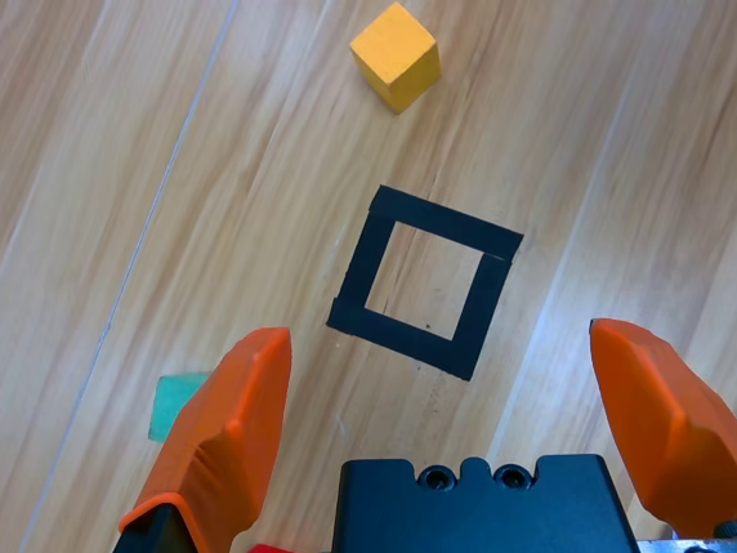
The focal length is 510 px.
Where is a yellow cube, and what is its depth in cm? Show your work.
Location: (394, 50)
Edge pixels: (368, 25), (426, 88)
Span in pixels = sqrt((426 - 368)^2 + (88 - 25)^2) = 86 px
Physical span: about 5.2 cm
Depth = focal length * physical span / span in pixels = 510 * 5.2 / 86 = 30.8 cm
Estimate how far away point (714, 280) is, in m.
0.31
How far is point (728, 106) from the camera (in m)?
0.32
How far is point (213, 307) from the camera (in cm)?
35.5
